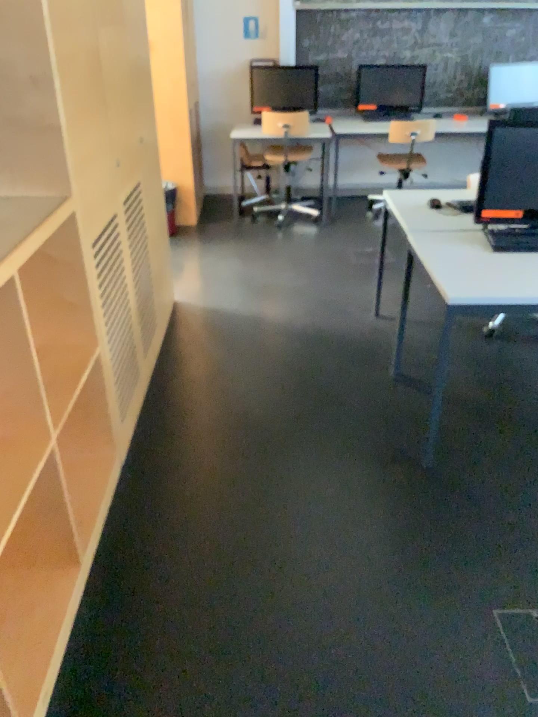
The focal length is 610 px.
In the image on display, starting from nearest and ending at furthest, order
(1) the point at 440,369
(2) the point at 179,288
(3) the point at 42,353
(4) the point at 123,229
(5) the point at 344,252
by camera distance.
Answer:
(3) the point at 42,353 < (1) the point at 440,369 < (4) the point at 123,229 < (2) the point at 179,288 < (5) the point at 344,252

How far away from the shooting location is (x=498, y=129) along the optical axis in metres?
2.28

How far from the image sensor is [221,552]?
6.56ft

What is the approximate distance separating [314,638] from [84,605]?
2.27ft

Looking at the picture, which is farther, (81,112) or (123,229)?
(123,229)

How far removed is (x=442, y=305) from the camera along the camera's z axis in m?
2.05

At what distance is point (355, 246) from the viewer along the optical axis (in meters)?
4.71

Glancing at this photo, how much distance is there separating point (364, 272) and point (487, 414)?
1.81m

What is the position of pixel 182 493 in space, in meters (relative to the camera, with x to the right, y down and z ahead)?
(-0.32, 0.53, 2.25)

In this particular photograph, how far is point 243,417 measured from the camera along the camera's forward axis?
269 centimetres

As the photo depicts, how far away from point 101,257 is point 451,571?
159cm

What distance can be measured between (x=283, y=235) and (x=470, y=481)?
3.12 metres

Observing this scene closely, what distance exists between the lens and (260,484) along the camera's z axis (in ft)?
7.52

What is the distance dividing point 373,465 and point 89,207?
1.43m

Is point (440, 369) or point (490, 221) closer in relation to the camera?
point (440, 369)

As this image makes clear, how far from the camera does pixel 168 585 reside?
188 centimetres

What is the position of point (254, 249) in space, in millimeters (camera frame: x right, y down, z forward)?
(-99, -783, 4672)

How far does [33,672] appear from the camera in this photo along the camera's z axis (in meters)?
1.55

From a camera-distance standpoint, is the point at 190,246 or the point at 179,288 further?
the point at 190,246

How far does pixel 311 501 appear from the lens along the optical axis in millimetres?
2207

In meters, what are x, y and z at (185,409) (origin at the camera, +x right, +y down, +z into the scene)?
(-0.38, 0.26, 2.74)

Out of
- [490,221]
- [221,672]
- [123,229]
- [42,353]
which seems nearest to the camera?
[221,672]

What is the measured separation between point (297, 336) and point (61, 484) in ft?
6.04
